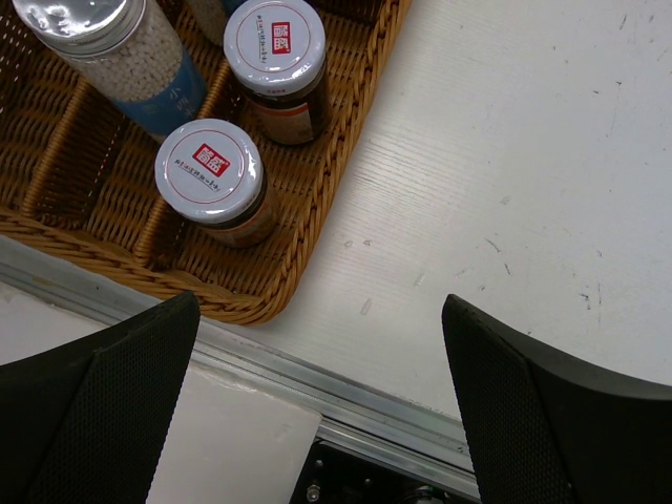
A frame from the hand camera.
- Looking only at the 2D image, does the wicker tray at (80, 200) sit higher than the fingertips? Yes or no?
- Yes.
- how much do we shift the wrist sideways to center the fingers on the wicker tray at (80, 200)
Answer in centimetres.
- 19.5 centimetres to the left.
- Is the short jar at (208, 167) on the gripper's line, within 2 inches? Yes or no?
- No.
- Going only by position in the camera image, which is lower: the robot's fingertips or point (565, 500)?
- Point (565, 500).
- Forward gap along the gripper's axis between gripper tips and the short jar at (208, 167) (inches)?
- 4.2 inches.
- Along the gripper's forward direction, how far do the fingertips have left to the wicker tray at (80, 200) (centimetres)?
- 15.4 centimetres.
